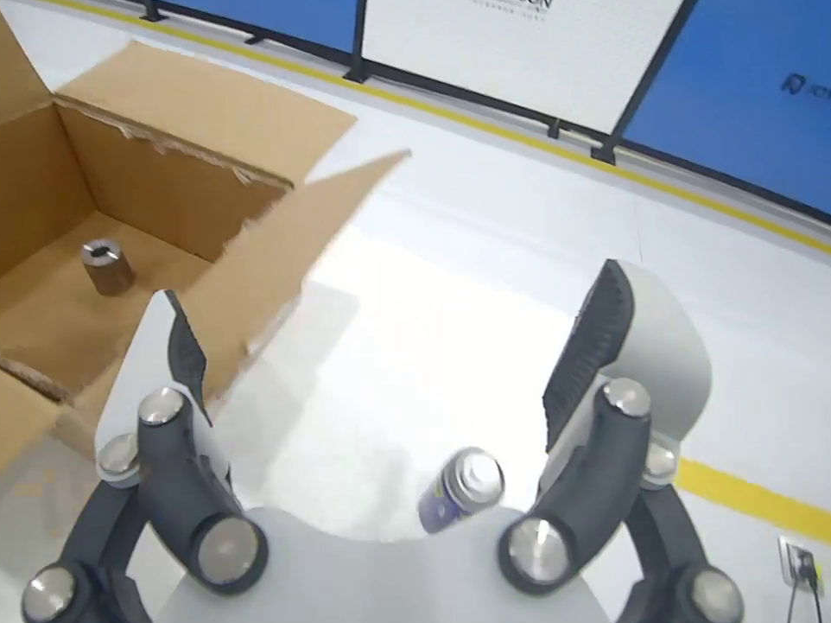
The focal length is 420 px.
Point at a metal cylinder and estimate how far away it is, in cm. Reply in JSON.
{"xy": [108, 265], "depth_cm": 41.0}
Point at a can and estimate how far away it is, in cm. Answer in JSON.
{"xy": [463, 486], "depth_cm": 27.5}
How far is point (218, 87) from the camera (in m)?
0.431
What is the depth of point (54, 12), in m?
2.410
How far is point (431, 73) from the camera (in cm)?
231.9
